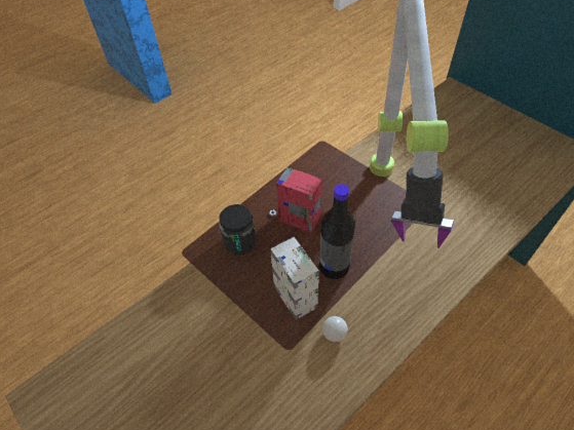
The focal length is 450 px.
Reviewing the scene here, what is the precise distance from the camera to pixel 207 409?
96.3 cm

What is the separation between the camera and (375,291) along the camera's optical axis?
44.12 inches

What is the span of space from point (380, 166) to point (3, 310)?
62.89 inches

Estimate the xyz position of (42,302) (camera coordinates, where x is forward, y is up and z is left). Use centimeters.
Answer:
(184.3, -35.7, 100.0)

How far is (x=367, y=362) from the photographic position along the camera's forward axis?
39.95 inches

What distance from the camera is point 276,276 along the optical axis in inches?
41.71

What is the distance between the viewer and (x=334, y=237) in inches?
39.43

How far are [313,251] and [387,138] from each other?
0.37 meters

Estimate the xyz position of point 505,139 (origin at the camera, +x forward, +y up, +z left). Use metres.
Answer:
(1.429, 0.237, -0.681)

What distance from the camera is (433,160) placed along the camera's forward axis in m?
0.78

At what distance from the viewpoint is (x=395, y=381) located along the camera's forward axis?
161.0 centimetres

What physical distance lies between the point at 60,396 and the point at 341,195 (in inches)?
29.62

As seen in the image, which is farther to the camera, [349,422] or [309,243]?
[349,422]

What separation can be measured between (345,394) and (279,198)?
19.48 inches

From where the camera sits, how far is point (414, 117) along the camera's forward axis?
790 millimetres

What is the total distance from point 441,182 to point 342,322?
1.301 feet

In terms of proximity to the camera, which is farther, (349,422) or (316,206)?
(349,422)

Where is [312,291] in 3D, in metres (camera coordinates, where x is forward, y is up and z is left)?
(1.019, -0.172, -0.058)

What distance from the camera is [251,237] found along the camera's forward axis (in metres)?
1.16

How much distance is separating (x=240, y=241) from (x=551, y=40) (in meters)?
1.04
